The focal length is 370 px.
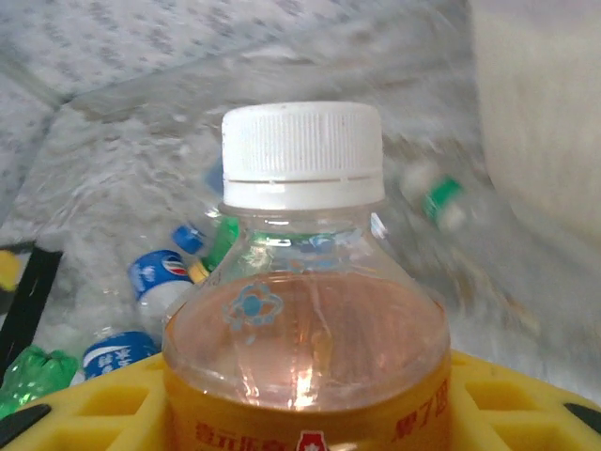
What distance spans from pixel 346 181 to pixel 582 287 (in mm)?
274

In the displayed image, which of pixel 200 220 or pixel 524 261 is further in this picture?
pixel 200 220

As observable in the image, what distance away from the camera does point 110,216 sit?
0.51 meters

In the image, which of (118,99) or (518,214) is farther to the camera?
(118,99)

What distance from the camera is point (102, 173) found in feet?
1.84

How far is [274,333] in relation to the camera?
64mm

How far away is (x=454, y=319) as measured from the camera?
11.21 inches

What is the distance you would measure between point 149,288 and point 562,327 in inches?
13.40

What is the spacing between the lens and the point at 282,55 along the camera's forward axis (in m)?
0.51

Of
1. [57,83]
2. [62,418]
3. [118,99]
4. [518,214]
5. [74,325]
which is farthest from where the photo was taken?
[57,83]

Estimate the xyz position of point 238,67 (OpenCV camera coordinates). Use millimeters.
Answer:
(-94, -233, 537)

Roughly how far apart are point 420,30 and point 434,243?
0.886ft

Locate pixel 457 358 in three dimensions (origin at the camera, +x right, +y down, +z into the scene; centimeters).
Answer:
(3.4, 2.9, 8.0)

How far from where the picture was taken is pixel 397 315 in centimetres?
7.0

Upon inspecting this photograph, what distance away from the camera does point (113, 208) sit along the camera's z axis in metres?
0.52

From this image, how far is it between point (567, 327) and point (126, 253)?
46.2 centimetres

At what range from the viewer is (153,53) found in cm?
61.6

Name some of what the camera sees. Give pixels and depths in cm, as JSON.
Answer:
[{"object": "yellow-orange label", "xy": [310, 426], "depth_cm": 5.5}, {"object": "small pale blue flower-like emblem", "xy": [252, 308], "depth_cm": 6.9}, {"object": "white-capped bottle", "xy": [302, 236], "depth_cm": 7.6}, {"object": "blue-labelled bottle", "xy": [155, 274], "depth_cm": 35.2}]
